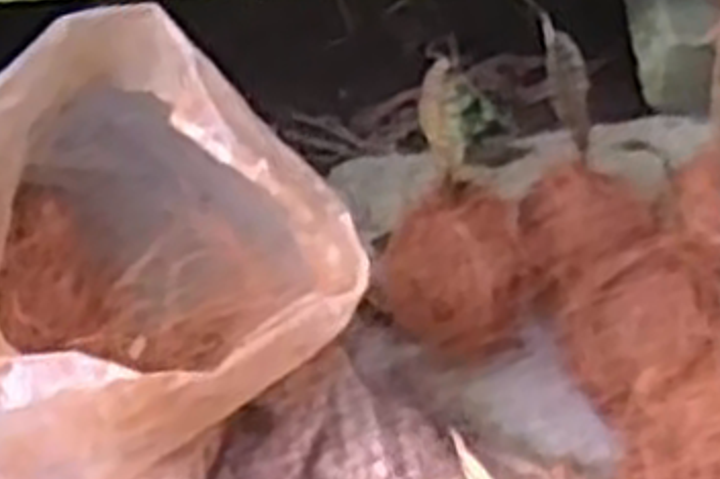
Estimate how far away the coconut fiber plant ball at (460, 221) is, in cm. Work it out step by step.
Endpoints: (459, 68), (397, 326)
Physical size: about 15.5 cm
Apparent size = sqrt((459 - 397)^2 + (326 - 68)^2) = 265 px
Focal length: about 1540 px
Depth = focal length * physical size / apparent size = 1540 * 15.5 / 265 = 90.1 cm
